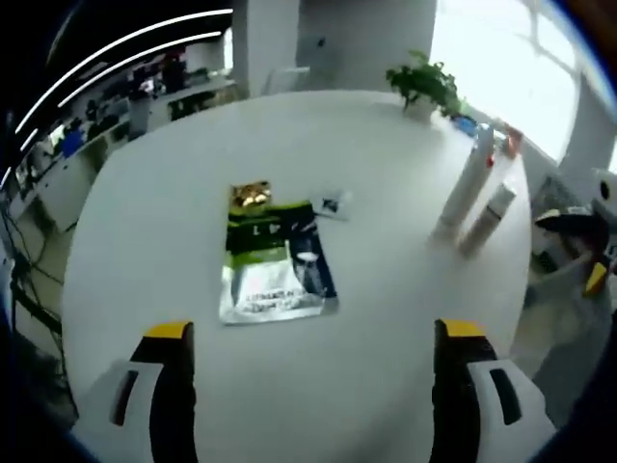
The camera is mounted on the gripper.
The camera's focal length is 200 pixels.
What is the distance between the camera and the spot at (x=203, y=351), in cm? 15.1
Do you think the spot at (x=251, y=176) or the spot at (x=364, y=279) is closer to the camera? spot at (x=364, y=279)
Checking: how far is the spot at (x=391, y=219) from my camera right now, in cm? 28.0
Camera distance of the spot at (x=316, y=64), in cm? 245.7
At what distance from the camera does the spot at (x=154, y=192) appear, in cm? 31.1
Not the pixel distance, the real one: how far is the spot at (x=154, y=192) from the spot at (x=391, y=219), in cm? 43.2
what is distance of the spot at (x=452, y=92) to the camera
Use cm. 58.9
